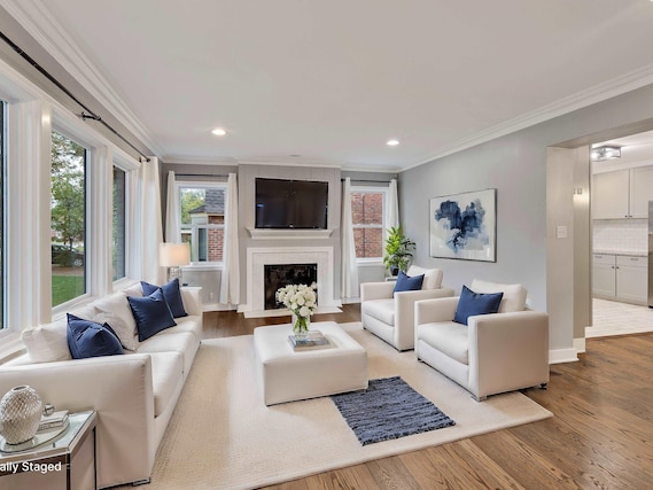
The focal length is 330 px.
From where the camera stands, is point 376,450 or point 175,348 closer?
point 376,450

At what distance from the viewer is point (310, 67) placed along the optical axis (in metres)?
2.49

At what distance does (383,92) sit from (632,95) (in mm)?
1966

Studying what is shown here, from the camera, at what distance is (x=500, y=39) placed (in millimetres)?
2133

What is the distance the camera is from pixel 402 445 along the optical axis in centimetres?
209

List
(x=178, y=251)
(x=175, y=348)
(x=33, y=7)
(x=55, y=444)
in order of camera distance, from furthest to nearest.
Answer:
(x=178, y=251)
(x=175, y=348)
(x=33, y=7)
(x=55, y=444)

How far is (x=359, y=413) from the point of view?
243 cm

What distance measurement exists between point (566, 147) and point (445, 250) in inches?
79.6

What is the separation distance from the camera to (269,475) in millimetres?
1825

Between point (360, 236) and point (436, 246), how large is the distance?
168cm

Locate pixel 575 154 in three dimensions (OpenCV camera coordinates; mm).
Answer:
(2723, -992, 3644)

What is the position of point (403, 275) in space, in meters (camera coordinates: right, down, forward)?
(1.02, 0.41, 4.38)

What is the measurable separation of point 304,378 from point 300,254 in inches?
132

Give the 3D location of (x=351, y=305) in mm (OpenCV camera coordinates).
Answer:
(464, 1121, 6106)

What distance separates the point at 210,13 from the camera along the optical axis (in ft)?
6.17

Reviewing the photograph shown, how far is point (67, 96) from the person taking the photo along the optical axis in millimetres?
2382

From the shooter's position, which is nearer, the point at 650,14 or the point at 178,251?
the point at 650,14

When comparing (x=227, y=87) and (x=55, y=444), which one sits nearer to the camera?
(x=55, y=444)

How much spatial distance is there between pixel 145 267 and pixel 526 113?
4.73 meters

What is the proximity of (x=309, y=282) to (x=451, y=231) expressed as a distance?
2.60 metres

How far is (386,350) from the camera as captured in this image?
12.3ft

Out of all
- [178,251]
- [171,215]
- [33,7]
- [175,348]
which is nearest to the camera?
[33,7]

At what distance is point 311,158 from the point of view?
5.51 meters
